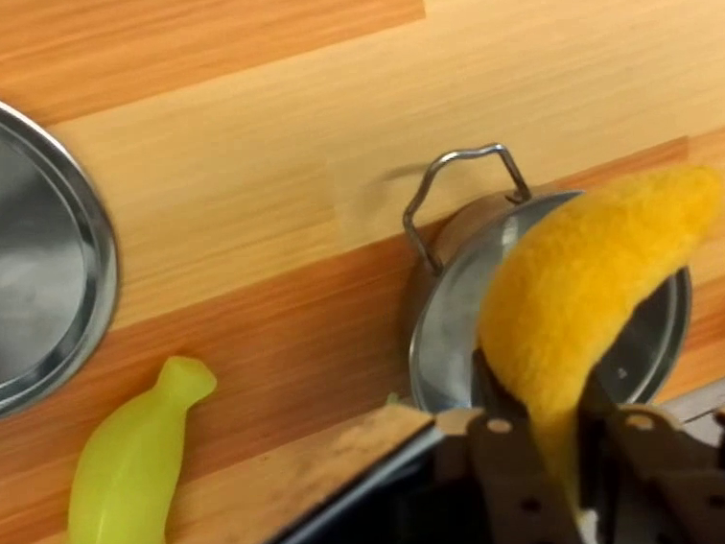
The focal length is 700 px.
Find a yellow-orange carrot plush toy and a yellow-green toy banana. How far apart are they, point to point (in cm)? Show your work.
Yellow-orange carrot plush toy: at (572, 291), depth ≈ 14.9 cm
Yellow-green toy banana: at (126, 481), depth ≈ 20.7 cm
Offset across the image ≈ 13.0 cm
Depth offset = 20.7 - 14.9 = 5.8 cm
Straight-line distance = √(offset across the image² + depth offset²) = √(13.0² + 5.8²) = 14.2 cm
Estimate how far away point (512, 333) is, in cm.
15.3
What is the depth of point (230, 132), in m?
0.199
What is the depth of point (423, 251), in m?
0.223
